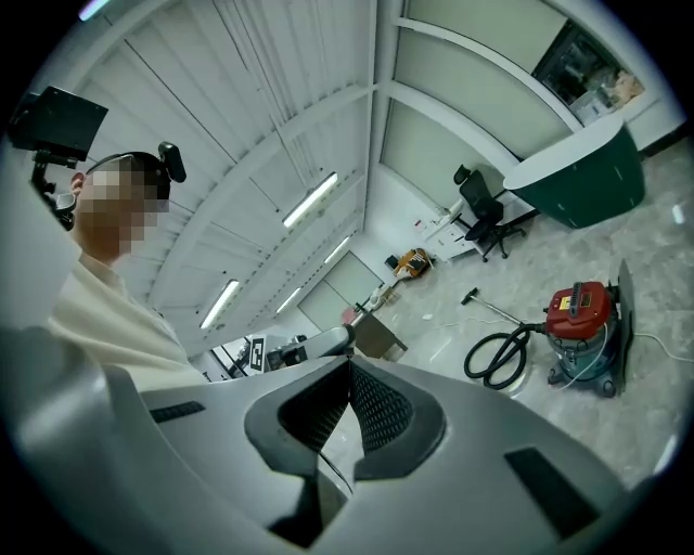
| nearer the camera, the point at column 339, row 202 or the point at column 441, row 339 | The point at column 441, row 339. |
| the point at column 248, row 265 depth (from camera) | 9 feet. |
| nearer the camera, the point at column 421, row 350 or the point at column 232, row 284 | The point at column 421, row 350. |
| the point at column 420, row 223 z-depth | 11 feet. |
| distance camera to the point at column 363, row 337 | 7 feet. |
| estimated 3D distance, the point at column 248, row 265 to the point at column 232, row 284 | 2 feet. |
